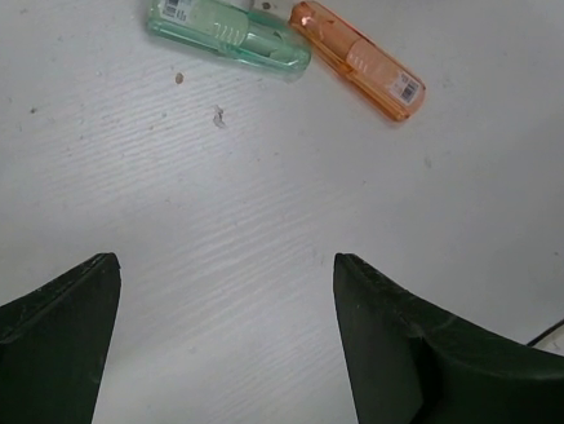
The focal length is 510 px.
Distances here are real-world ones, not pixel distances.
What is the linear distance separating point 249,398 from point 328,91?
162 millimetres

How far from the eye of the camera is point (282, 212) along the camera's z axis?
0.835 ft

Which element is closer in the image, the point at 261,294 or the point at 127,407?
the point at 127,407

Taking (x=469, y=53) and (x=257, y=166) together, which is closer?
(x=257, y=166)

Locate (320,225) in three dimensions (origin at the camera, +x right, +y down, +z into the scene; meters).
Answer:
(0.019, 0.007, 0.261)

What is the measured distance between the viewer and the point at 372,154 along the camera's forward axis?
0.277 meters

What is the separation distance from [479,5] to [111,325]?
0.963 ft

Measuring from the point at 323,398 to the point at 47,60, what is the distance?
20.8 cm

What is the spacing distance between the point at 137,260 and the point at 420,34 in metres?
0.206

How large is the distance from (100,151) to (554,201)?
0.262 metres

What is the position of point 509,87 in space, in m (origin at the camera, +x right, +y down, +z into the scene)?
(0.137, -0.076, 0.316)

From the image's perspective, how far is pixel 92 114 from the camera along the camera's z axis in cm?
23.0

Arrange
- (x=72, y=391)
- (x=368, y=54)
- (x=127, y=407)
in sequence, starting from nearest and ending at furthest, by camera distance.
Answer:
(x=72, y=391), (x=127, y=407), (x=368, y=54)

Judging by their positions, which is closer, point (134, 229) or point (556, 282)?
point (134, 229)

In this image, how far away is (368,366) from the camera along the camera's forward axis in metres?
0.108

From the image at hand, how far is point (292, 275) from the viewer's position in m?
0.251

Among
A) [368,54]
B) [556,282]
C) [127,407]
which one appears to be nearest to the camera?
[127,407]

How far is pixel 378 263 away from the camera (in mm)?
268

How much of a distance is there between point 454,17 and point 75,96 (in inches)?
8.88

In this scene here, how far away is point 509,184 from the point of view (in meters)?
0.304

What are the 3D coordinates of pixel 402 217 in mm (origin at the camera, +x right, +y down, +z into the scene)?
(64, 3, 277)

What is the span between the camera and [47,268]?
0.214m

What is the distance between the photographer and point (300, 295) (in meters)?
0.251
